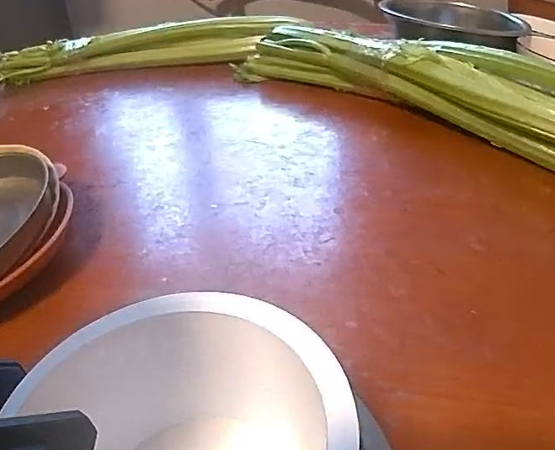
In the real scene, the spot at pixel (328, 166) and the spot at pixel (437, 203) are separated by 3.2 in, point to point.
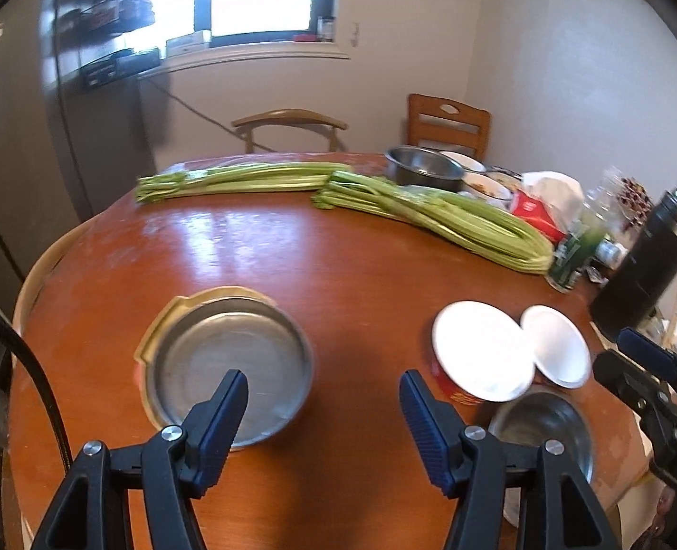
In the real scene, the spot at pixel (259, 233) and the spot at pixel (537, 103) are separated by 45.0 in, point to point.
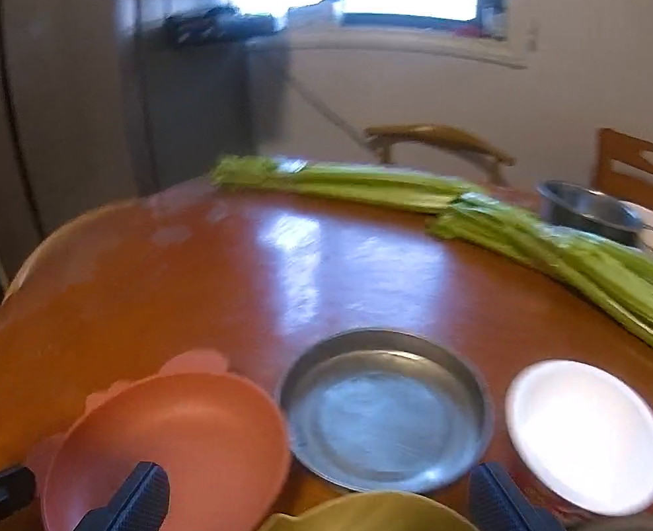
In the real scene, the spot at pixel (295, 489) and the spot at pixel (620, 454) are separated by 7.5 in, point to point.
